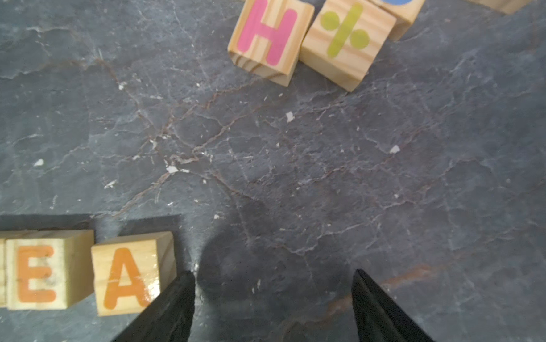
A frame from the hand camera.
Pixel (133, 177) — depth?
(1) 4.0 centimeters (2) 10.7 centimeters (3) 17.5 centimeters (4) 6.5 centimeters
2
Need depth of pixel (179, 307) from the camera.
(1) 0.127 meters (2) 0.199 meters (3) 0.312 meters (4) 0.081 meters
4
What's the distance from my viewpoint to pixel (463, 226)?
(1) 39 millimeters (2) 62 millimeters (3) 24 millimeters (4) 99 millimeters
4
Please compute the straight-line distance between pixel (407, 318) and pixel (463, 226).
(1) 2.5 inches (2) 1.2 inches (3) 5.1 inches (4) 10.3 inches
1
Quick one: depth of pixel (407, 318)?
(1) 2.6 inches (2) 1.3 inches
1
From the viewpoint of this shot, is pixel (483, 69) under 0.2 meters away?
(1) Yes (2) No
1
